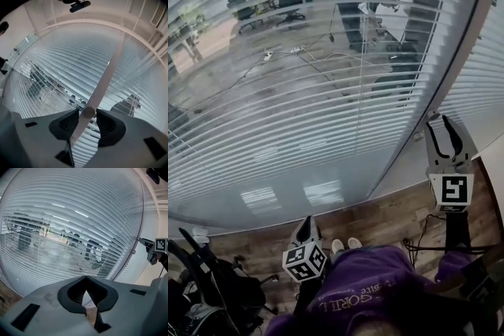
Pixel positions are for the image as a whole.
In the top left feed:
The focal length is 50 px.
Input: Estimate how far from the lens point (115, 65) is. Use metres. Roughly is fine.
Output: 0.15 m
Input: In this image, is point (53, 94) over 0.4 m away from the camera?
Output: No
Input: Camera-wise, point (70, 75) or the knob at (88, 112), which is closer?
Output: The knob at (88, 112)
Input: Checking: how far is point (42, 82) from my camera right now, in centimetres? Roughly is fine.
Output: 19 cm
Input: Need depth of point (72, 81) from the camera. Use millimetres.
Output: 187 mm
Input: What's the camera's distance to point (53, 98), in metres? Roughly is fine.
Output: 0.17 m
